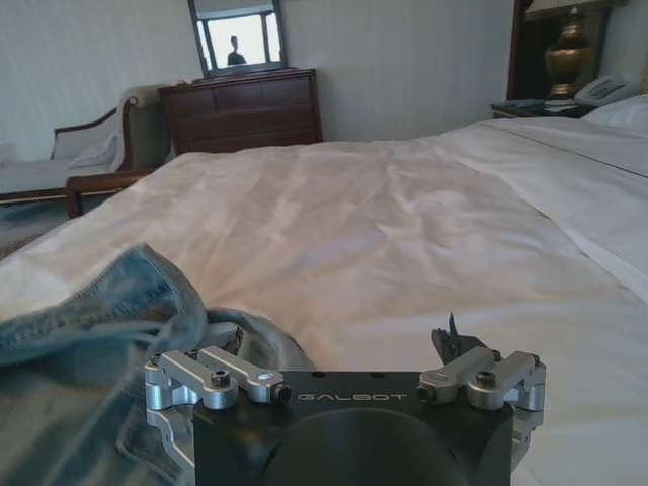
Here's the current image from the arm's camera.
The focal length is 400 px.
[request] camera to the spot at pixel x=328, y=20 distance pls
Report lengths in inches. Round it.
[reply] 123
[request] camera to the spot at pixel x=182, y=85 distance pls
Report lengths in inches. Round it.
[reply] 115
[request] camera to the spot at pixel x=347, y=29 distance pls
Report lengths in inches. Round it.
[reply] 124
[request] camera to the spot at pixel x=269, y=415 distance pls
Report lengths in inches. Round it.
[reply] 4
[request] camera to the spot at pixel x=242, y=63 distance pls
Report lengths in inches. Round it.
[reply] 127
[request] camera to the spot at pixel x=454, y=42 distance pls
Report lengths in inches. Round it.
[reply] 125
